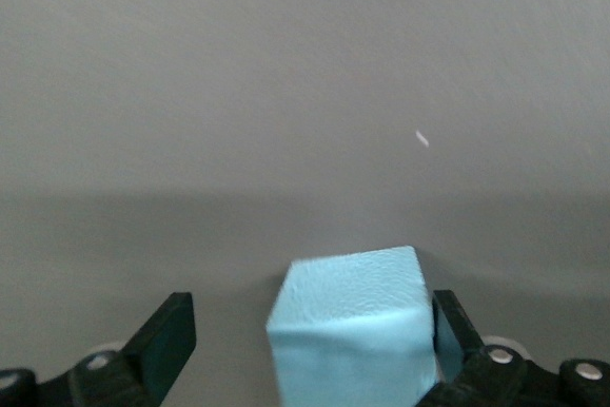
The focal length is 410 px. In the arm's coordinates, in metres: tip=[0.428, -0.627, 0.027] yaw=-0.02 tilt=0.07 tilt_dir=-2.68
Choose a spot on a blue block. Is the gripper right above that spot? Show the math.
Blue block: pixel (350, 325)
Spot straight below the gripper: (314, 318)
Gap right in the picture ≈ 0.015 m
Gap up in the picture ≈ 0.008 m
Picture right, in the arm's axes = (cos(yaw), sin(yaw)) = (cos(-0.02), sin(-0.02)) = (1.000, -0.020)
Picture up, in the arm's axes = (-sin(yaw), cos(yaw)) = (0.020, 1.000)
Move = gap right × picture right + gap up × picture up = 0.015 × (1.000, -0.020) + 0.008 × (0.020, 1.000) = (0.015, 0.008) m
Goal = tip + move = (0.428, -0.627) + (0.015, 0.008) = (0.443, -0.619) m
Distance to move = √(0.015² + 0.008²) = 0.017 m
Lined up (within 0.02 m)? 0.017 < 0.02, so yes
